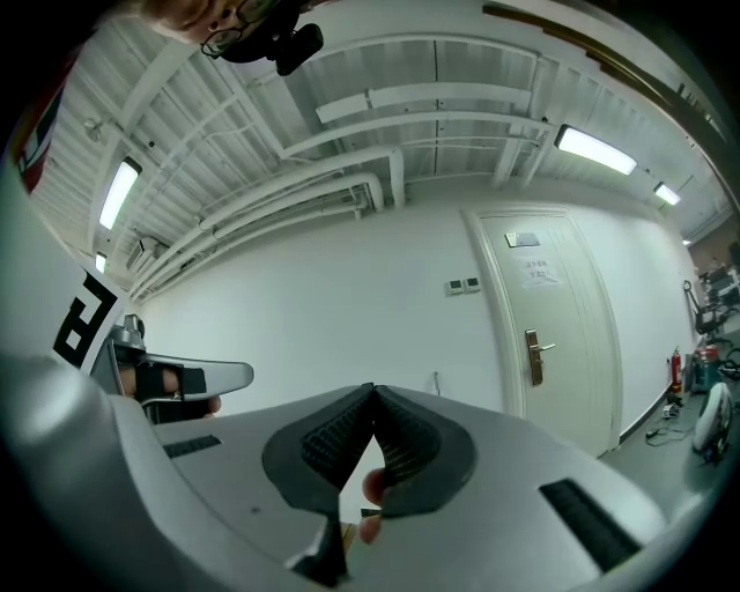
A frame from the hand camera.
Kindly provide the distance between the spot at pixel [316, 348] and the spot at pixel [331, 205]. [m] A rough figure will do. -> Estimated: 1.10 meters.
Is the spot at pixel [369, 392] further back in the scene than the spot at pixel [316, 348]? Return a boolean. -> False
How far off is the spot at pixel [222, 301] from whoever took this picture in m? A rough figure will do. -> The depth is 1.36 meters.
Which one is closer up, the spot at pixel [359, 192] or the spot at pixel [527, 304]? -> That's the spot at pixel [527, 304].
